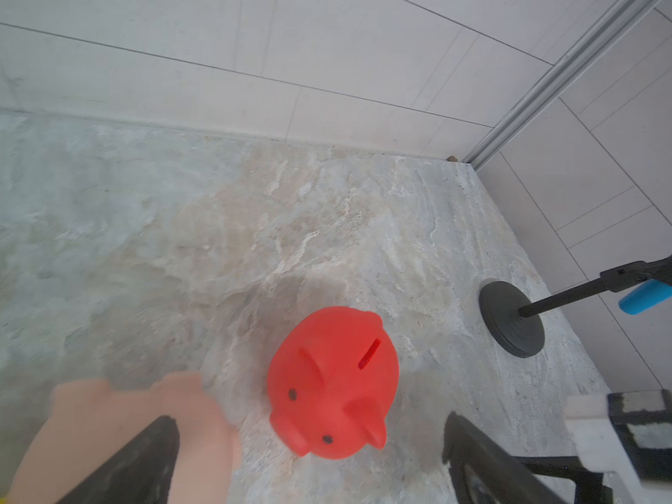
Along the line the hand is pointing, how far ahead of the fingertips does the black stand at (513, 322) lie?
Roughly 0.272 meters.

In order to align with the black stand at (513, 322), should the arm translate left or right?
Right.

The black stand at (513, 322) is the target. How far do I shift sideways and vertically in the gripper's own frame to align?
0.296 meters right; 0.174 meters down.

